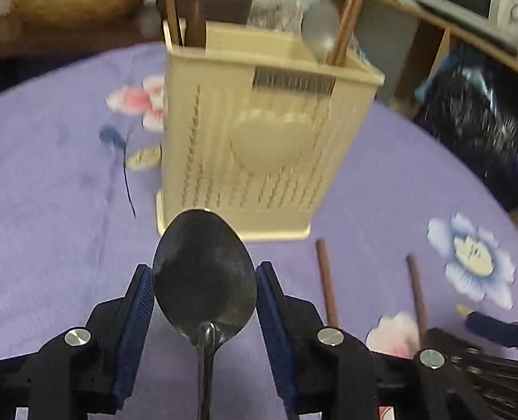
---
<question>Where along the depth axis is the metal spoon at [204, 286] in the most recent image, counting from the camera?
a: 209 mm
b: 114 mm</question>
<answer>b</answer>
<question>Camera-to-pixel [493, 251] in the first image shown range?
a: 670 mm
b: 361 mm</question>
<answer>b</answer>
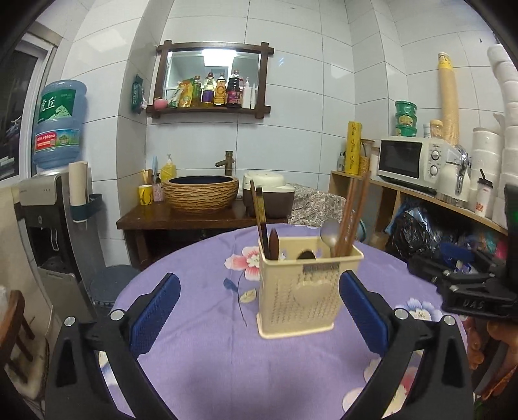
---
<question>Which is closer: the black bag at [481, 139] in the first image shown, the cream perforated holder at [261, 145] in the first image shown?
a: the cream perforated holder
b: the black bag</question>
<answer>a</answer>
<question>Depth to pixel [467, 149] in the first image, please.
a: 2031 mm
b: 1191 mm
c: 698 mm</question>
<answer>c</answer>
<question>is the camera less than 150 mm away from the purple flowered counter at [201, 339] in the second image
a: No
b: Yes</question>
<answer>a</answer>
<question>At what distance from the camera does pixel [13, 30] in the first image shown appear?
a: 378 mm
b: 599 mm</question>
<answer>b</answer>
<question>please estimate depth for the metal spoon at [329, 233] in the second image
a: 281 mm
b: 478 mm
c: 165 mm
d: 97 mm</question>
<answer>a</answer>
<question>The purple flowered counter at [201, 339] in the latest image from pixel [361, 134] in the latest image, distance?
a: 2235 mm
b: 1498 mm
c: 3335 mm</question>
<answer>b</answer>
